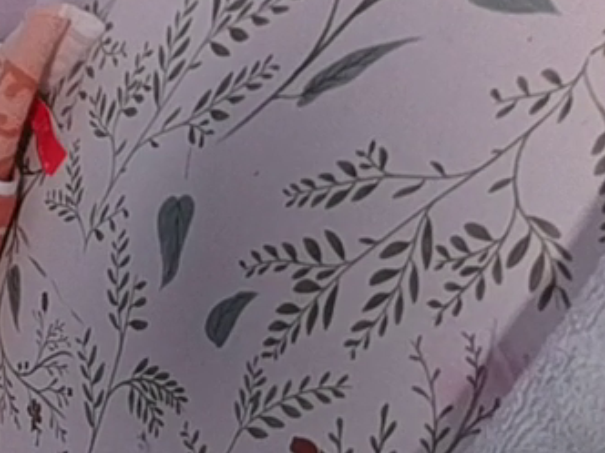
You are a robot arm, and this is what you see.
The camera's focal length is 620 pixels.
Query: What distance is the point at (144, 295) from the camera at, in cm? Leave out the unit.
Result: 21.4
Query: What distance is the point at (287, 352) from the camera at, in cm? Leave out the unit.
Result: 17.2
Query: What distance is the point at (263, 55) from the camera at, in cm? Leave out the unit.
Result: 19.7
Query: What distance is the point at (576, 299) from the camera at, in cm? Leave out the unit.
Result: 12.6
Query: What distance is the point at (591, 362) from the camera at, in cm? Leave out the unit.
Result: 11.8
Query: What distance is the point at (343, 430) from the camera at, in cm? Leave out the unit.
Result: 15.7
